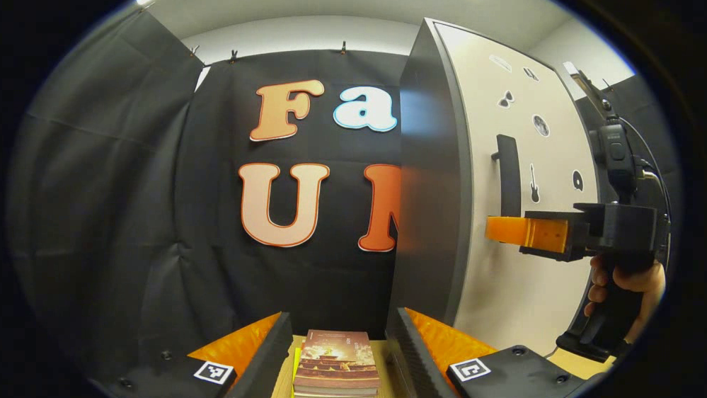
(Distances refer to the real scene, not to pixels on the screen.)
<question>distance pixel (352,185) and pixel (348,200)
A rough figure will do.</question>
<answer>56 millimetres</answer>
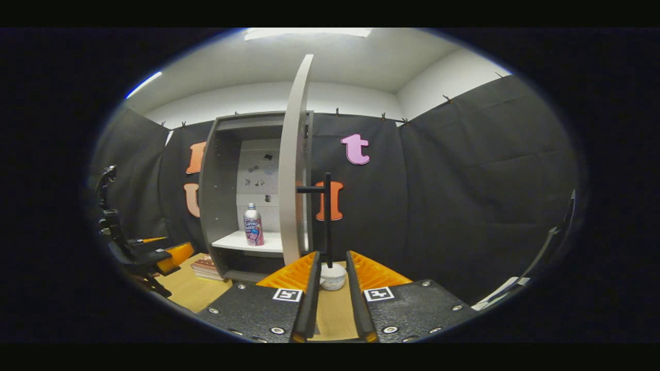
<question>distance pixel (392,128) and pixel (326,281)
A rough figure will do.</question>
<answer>1286 millimetres</answer>
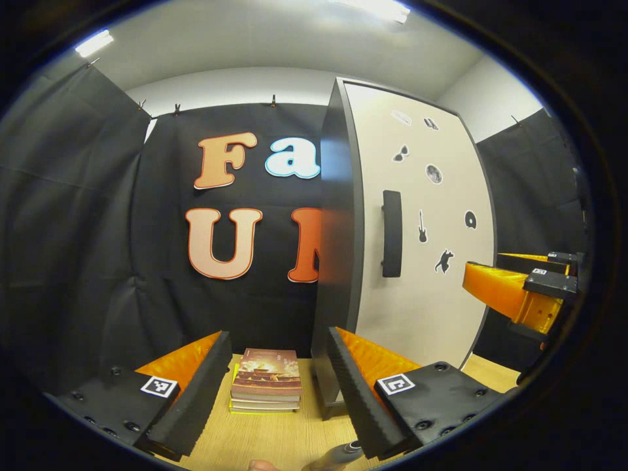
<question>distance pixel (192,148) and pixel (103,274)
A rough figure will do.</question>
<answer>746 millimetres</answer>
